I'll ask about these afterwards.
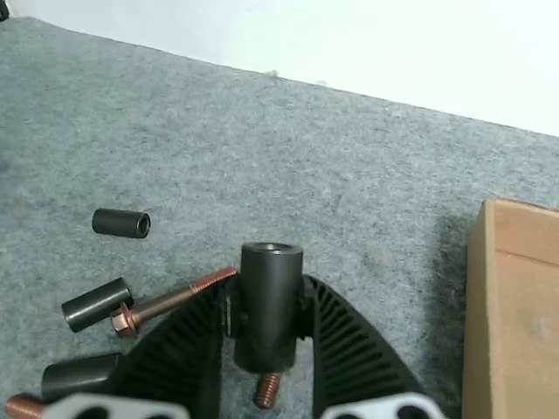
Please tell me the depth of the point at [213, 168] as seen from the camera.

0.327m

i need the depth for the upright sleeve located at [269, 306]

0.117m

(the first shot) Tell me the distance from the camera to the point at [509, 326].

0.222m

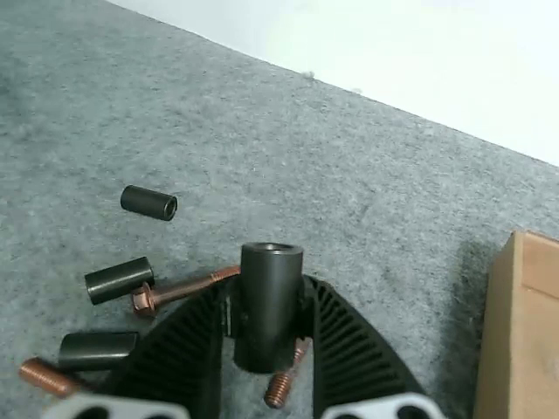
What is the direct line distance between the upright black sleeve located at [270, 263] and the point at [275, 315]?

0.016m

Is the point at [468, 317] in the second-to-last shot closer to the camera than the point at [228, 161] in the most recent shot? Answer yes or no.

Yes

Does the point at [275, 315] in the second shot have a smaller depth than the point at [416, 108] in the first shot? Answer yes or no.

Yes

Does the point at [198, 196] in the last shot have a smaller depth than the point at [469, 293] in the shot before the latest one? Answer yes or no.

No

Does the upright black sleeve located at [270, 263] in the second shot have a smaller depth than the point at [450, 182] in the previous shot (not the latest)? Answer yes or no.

Yes

